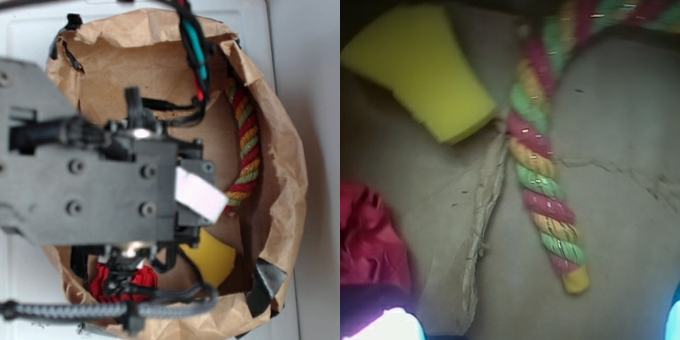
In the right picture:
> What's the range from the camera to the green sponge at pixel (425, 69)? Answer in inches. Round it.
Around 5 inches.
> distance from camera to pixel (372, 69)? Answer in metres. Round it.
That's 0.14 metres.
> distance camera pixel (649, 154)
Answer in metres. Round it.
The camera is 0.17 metres from pixel (649, 154).
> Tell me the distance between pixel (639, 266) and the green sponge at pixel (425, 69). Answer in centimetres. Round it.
Looks like 13 centimetres.
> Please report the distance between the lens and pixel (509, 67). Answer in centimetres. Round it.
I'd say 17 centimetres.
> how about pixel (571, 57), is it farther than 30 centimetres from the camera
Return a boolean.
False
